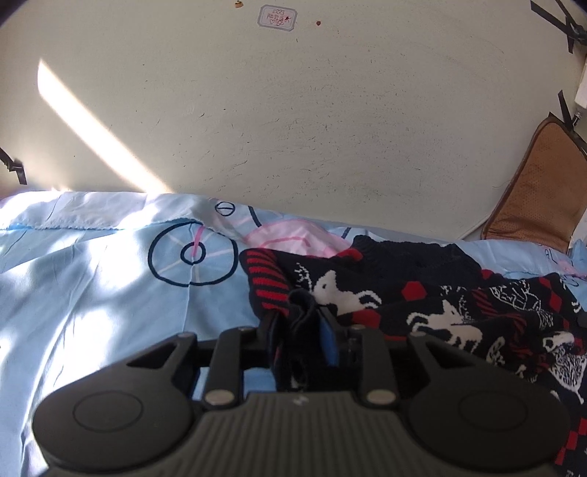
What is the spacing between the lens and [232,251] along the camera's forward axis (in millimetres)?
223

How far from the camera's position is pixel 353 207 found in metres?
0.322

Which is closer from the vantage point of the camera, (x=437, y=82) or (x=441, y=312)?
(x=441, y=312)

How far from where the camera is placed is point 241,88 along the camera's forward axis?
223 mm

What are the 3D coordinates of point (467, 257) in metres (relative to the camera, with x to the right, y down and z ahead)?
(0.190, 0.007, 0.270)

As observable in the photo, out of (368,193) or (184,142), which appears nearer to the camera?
(184,142)

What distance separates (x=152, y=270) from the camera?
7.56 inches

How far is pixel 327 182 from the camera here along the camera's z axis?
0.299 meters

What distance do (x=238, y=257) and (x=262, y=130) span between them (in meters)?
0.133

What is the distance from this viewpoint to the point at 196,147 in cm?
25.5

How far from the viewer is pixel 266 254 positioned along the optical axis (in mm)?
196

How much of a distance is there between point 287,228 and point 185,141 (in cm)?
14.1

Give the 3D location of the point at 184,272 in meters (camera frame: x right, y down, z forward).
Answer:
(-0.090, 0.016, 0.198)

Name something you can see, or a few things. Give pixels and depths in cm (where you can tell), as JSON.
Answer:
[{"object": "light blue bedsheet", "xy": [91, 293], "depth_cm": 15.6}, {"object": "dark knit sweater", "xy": [421, 293], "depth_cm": 20.4}, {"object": "red-striped cuff", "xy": [267, 282]}, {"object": "cream wall", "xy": [293, 128], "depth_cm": 25.6}]

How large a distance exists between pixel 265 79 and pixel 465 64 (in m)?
0.227

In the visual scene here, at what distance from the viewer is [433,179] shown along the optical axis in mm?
308

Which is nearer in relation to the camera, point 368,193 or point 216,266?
point 216,266

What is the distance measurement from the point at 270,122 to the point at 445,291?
0.747 ft
